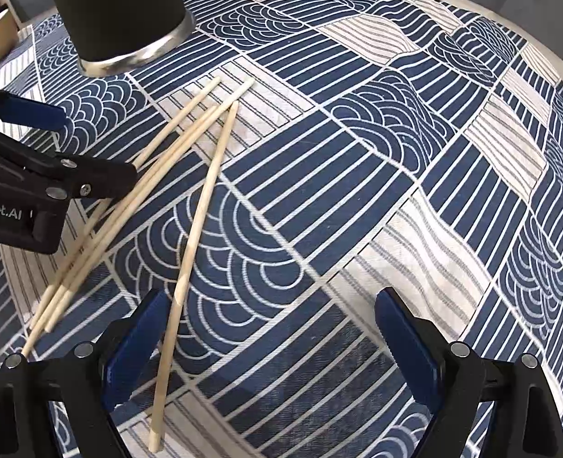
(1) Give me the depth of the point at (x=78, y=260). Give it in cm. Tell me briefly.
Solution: The z-distance from the camera to the point at (x=78, y=260) is 12.0 cm.
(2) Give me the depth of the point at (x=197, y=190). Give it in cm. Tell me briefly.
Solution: The z-distance from the camera to the point at (x=197, y=190) is 13.8 cm.
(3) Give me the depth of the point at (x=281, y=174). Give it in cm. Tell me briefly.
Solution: The z-distance from the camera to the point at (x=281, y=174) is 14.3 cm.
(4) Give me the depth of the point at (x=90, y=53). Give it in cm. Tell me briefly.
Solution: The z-distance from the camera to the point at (x=90, y=53) is 15.6 cm.
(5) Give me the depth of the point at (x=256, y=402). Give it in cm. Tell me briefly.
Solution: The z-distance from the camera to the point at (x=256, y=402) is 10.5 cm.
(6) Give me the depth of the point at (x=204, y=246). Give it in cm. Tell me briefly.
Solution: The z-distance from the camera to the point at (x=204, y=246) is 12.8 cm.
